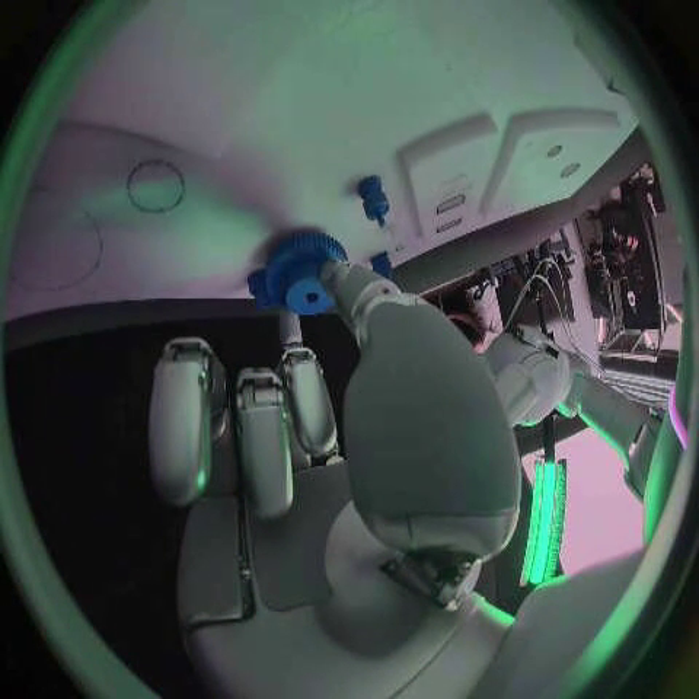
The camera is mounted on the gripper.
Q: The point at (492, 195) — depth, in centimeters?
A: approx. 11.4 cm
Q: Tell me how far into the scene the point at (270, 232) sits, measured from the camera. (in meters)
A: approx. 0.105 m
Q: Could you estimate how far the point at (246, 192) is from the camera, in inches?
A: approx. 2.8 in
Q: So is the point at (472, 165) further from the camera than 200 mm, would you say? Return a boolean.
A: false
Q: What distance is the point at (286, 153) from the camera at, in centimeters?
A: approx. 6.2 cm
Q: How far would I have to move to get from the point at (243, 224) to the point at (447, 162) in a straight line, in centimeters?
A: approx. 11.1 cm
